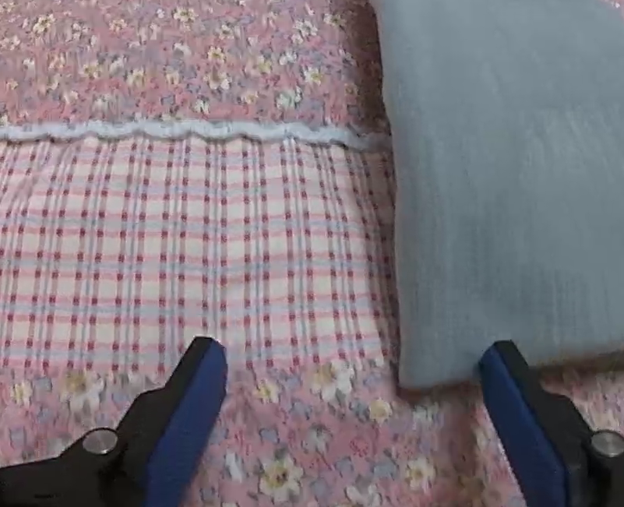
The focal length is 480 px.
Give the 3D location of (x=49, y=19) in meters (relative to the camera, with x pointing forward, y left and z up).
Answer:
(0.178, 0.125, 0.105)

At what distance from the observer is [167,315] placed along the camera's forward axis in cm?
12.2

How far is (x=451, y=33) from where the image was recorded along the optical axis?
0.499ft

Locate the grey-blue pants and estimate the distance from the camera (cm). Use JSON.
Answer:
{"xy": [541, 151], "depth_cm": 13.6}

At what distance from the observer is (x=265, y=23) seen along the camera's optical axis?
192 millimetres

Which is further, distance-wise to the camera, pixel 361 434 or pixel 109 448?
pixel 361 434

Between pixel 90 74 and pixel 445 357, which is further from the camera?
pixel 90 74

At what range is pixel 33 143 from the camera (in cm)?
14.4

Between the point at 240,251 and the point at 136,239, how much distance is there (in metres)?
0.031

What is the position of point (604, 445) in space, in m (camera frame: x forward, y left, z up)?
(0.069, -0.051, -0.036)

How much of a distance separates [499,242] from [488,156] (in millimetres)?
27

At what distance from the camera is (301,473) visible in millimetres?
107

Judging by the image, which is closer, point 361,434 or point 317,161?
point 361,434

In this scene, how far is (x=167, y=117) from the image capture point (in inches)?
6.23

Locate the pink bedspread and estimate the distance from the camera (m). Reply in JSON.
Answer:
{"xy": [98, 236], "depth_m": 0.130}

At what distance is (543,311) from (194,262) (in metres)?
0.097

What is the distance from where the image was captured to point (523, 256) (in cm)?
12.2

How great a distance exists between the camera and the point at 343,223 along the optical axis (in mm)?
145
